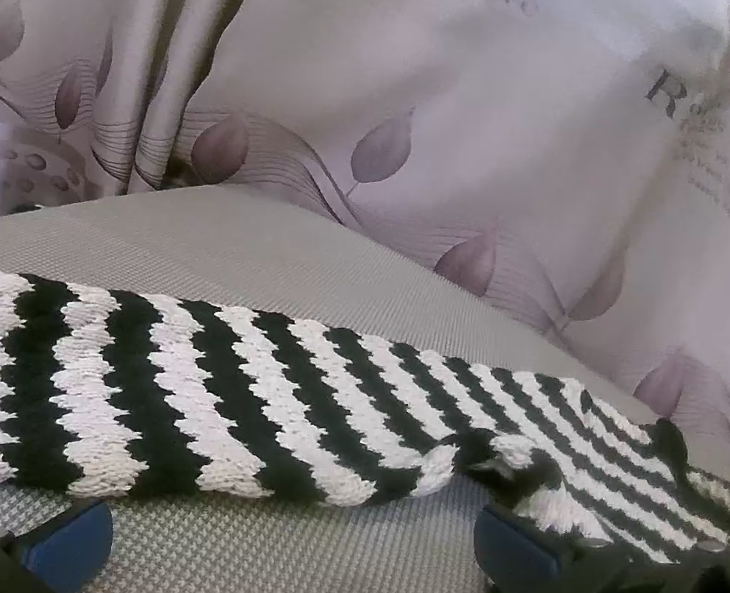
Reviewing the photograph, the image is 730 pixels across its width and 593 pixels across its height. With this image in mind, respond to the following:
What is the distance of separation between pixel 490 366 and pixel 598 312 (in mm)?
234

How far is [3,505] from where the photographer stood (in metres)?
0.129

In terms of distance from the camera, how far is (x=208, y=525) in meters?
0.161

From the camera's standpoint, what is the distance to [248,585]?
0.146m

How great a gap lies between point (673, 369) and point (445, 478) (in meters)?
0.467

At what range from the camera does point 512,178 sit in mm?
548

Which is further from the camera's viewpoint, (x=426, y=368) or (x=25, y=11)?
(x=25, y=11)

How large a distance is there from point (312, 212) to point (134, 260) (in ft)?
0.941

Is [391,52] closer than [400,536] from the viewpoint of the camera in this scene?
No

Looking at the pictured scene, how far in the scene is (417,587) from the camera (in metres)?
0.174

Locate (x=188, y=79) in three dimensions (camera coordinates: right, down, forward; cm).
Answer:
(-18.0, -23.8, 53.8)

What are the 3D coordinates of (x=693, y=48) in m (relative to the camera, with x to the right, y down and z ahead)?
(0.350, -0.270, 0.458)

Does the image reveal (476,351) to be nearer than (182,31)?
Yes

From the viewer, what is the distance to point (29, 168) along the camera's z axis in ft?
2.045

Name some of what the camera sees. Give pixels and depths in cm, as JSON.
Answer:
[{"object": "striped knit garment", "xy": [126, 392], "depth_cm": 18.9}, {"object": "grey cushion", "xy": [228, 577], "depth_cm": 14.5}, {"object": "leaf-patterned curtain", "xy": [449, 105], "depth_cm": 53.8}]

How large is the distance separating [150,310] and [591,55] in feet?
1.618

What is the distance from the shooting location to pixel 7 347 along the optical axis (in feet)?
0.579

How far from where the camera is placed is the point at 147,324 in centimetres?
22.5
